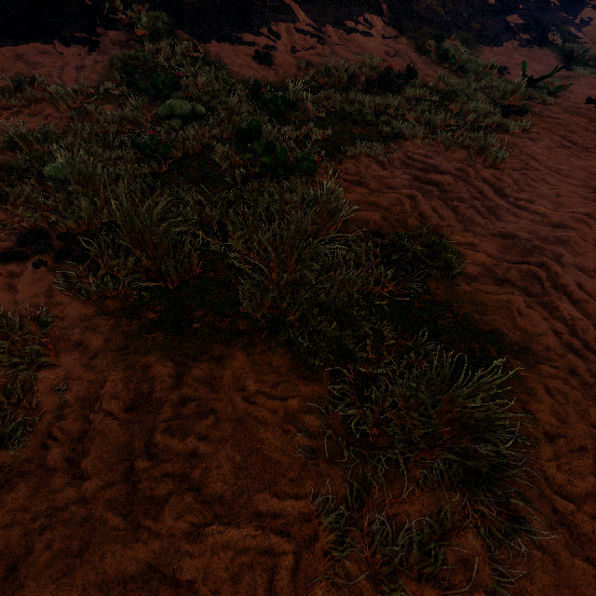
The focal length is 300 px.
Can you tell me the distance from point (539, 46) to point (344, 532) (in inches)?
617

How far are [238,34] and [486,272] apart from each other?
6678mm

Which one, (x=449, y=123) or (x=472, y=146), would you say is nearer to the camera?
(x=472, y=146)

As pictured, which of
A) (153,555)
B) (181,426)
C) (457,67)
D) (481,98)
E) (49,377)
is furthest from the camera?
(457,67)

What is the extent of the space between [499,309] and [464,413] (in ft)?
3.74

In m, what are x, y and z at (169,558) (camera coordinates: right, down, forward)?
(-0.51, 1.03, 1.18)

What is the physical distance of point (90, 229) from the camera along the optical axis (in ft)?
8.17

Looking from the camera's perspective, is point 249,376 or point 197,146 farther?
point 197,146

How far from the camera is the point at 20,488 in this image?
4.19 feet

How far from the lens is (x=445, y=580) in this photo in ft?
3.89

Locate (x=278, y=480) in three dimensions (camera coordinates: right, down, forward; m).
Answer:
(-0.09, 0.86, 1.39)

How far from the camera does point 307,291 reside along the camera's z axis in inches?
83.5

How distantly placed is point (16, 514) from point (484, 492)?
2055 mm

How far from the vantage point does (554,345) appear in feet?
6.64

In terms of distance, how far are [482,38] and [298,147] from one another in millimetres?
10490

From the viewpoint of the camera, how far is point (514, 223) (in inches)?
120

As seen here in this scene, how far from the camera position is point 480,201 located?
3.33m

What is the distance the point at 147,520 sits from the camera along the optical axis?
1.24 meters

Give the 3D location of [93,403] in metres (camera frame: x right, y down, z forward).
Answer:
(-1.07, 0.55, 1.55)

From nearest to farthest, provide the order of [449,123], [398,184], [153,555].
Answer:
[153,555] → [398,184] → [449,123]

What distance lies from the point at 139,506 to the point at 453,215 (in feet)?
11.0

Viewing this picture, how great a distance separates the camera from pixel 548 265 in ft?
8.60

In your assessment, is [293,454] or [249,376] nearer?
[293,454]
